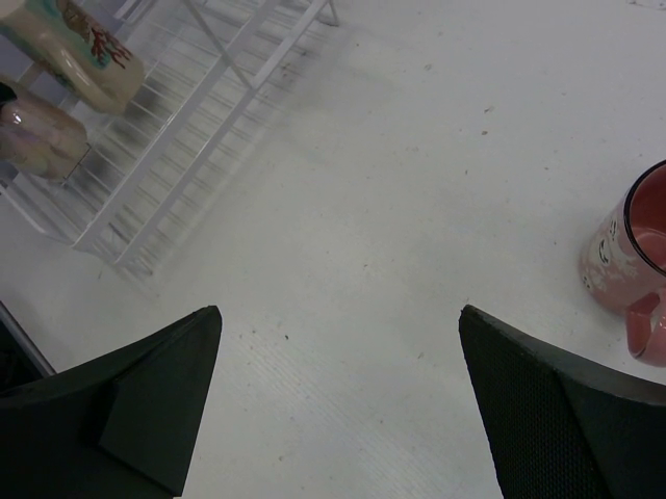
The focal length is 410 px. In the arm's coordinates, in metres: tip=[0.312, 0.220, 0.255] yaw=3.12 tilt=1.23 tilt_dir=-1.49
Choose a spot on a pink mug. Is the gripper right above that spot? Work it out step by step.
Pink mug: pixel (630, 265)
Going straight down, the gripper lands at: (417, 362)
Offset right in the image ≈ 0.149 m
Offset up in the image ≈ 0.047 m
Image right, in the arm's axes = (cos(yaw), sin(yaw)) = (cos(3.12), sin(3.12)) = (-1.000, 0.022)
Image up, in the arm's axes = (-sin(yaw), cos(yaw)) = (-0.022, -1.000)
Move = offset right × image right + offset up × image up = 0.149 × (-1.000, 0.022) + 0.047 × (-0.022, -1.000) = (-0.150, -0.044) m
New position = tip + move = (0.312, 0.220) + (-0.150, -0.044) = (0.162, 0.176) m
Length of the move = √((-0.150)² + (-0.044)²) = 0.156 m
Lined up (within 0.02 m)? 0.156 ≥ 0.02, so no
